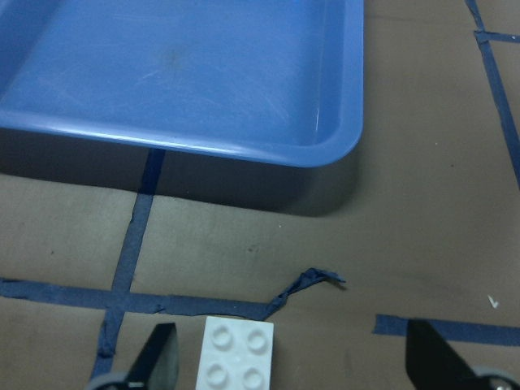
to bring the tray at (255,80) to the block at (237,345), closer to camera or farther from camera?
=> closer
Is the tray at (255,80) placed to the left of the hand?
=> yes
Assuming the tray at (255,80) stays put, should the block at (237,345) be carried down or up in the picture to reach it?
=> up
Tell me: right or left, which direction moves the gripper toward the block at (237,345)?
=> left
